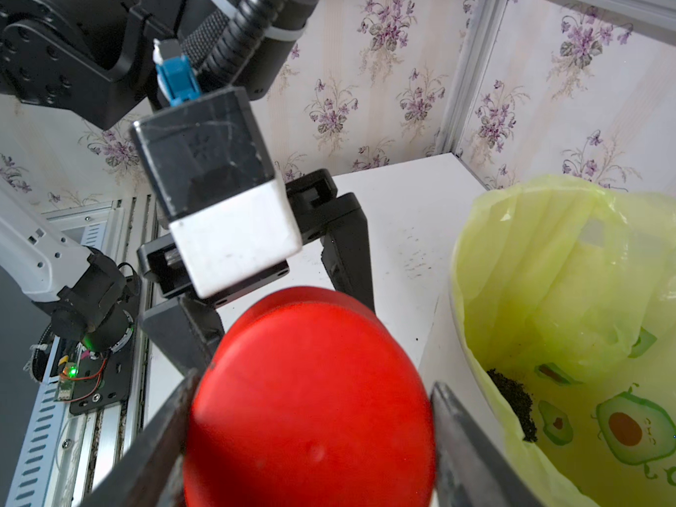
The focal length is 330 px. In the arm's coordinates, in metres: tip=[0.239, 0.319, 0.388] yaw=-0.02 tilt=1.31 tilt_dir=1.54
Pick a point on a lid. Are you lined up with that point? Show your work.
Lid: pixel (310, 394)
Where the gripper would land if it went straight down: (318, 401)
Gap right in the picture ≈ -0.003 m
Gap up in the picture ≈ -0.004 m
Picture right, in the arm's axes = (cos(yaw), sin(yaw)) = (cos(-0.02), sin(-0.02)) = (1.000, -0.020)
Picture up, in the arm's axes = (-sin(yaw), cos(yaw)) = (0.020, 1.000)
Move = gap right * picture right + gap up * picture up = -0.003 * (1.000, -0.020) + (-0.004) * (0.020, 1.000) = (-0.003, -0.004) m
New position = tip + move = (0.239, 0.319) + (-0.003, -0.004) = (0.236, 0.315) m
Length of the move = sqrt((-0.003)^2 + (-0.004)^2) = 0.005 m
Lined up (within 0.02 m)? 0.005 < 0.02, so yes
